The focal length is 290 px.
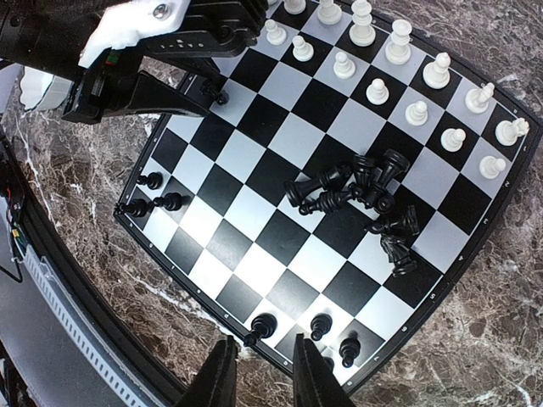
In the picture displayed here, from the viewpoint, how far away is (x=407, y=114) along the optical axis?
0.572 feet

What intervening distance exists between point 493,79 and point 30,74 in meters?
0.58

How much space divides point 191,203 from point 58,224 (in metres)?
0.25

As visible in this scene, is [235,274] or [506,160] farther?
[235,274]

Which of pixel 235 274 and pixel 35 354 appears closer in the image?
pixel 235 274

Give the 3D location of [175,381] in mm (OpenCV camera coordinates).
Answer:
(-98, 197, 273)

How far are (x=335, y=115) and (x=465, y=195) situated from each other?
0.355ft

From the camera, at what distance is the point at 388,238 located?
18.0 cm

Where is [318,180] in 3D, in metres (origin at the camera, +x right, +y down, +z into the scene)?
(0.036, -0.016, 0.190)

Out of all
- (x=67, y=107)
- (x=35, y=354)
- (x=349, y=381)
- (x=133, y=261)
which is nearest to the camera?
(x=67, y=107)

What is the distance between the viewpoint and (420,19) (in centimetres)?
18.4

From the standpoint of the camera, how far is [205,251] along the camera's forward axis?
0.23 m

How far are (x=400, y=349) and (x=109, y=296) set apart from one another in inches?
12.30

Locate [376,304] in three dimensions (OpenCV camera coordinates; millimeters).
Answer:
(81, 72, 189)

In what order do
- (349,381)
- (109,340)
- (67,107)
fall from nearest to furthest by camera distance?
(67,107)
(349,381)
(109,340)

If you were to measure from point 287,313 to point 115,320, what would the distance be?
222mm

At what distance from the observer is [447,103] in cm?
16.8

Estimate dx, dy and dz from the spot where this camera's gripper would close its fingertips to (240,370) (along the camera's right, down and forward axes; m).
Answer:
(-0.022, 0.105, 0.151)

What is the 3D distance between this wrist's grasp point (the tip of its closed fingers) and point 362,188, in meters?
0.12

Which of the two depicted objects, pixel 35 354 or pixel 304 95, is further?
pixel 35 354

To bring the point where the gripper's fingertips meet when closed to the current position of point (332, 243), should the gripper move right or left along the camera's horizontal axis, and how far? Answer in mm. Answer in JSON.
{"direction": "right", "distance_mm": 48}

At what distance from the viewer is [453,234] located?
17.0 centimetres

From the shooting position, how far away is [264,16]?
0.10 metres

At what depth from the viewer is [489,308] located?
6.75 inches

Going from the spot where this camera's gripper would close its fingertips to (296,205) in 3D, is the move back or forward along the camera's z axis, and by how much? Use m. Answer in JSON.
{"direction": "forward", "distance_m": 0.100}

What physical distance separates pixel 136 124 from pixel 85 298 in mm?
236

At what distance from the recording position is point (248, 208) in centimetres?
22.0
